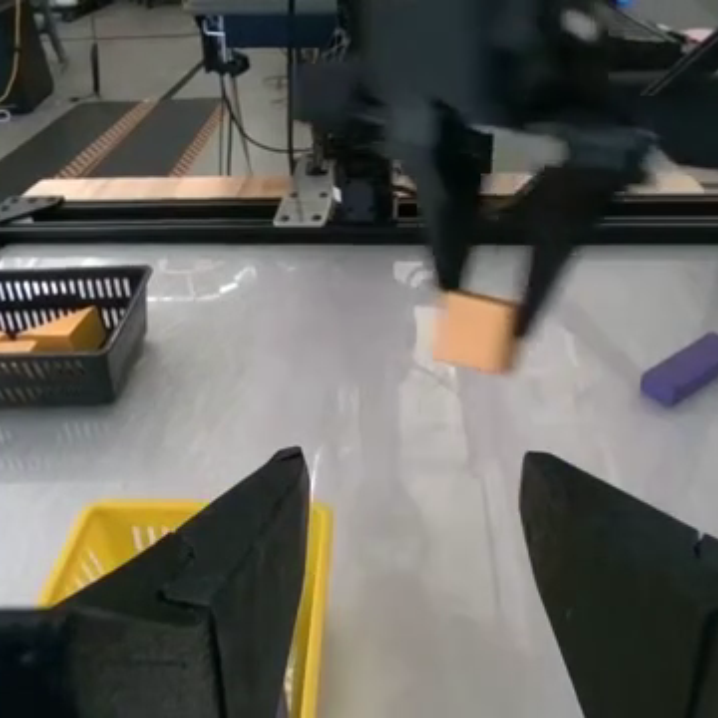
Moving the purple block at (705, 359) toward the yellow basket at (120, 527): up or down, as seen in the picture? down
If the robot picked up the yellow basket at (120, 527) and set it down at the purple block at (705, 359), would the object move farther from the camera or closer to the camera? farther
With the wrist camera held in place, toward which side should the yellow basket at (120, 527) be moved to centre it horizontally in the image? right
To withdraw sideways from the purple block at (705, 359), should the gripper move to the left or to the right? left
